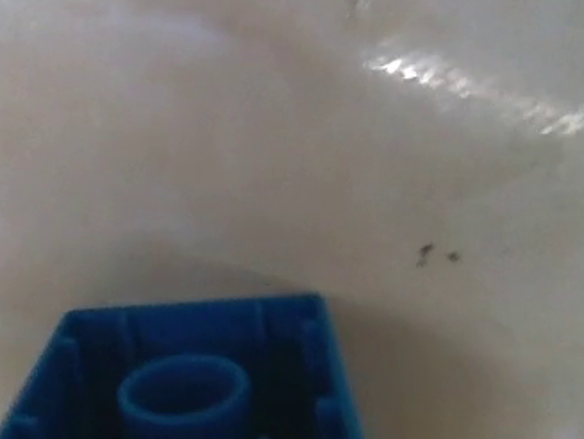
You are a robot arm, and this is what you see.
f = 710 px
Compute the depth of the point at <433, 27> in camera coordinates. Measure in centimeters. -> Around 7.6 cm
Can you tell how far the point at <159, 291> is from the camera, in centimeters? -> Around 8.2 cm
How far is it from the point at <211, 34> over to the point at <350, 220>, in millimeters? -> Around 26 mm
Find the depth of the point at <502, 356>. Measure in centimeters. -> Around 8.7 cm
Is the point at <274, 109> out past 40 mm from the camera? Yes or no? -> Yes
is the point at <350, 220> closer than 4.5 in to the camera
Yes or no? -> Yes
